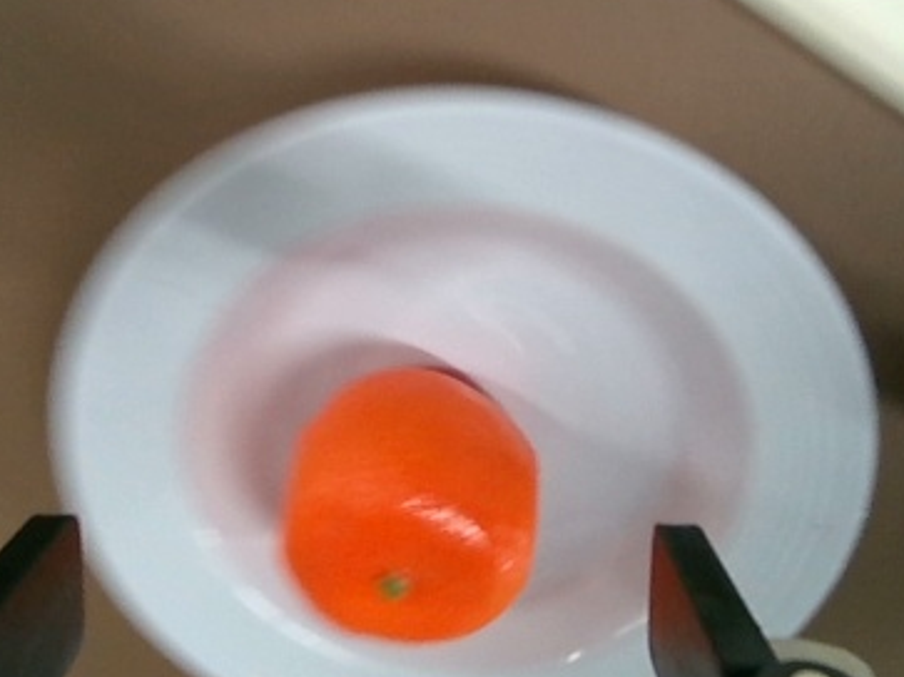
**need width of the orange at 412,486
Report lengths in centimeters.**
6.4 centimeters

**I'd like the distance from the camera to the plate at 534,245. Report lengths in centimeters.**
26.0 centimeters

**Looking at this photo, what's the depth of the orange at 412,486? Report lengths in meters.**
0.237 meters

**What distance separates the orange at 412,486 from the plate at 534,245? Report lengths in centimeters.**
7.1 centimeters

